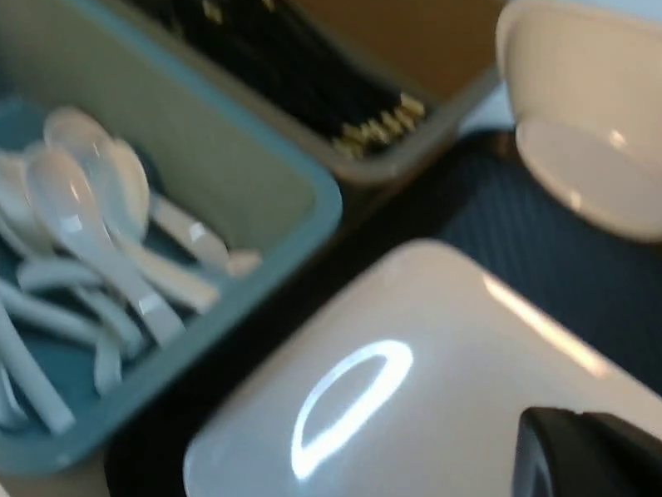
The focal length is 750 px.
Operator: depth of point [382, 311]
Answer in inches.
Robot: 18.0 in or so.
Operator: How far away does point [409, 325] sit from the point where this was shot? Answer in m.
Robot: About 0.457 m.
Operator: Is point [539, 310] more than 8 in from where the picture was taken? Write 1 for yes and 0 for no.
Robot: 1
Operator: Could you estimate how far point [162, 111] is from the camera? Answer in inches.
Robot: Approximately 18.3 in.
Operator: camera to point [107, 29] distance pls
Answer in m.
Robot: Estimated at 0.459 m.
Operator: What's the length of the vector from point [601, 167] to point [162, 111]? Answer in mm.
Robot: roughly 270 mm
